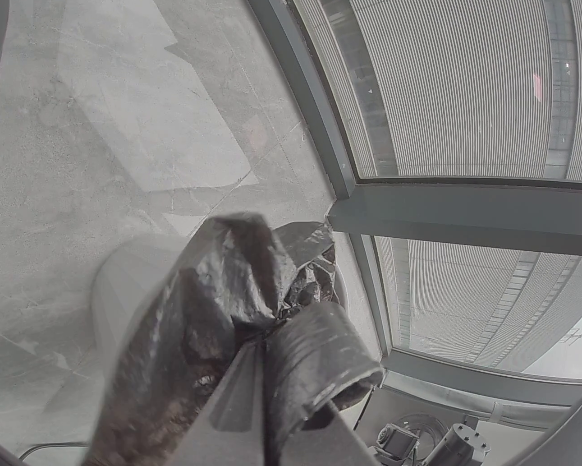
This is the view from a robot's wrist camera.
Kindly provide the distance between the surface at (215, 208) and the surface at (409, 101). Just about 44.0 centimeters.
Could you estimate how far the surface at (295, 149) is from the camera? About 50.3 centimeters from the camera.
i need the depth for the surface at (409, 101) It's roughly 41.7 centimeters from the lens.
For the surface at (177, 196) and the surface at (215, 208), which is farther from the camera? It would be the surface at (215, 208).
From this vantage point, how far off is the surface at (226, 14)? Depth: 30.9 centimeters.
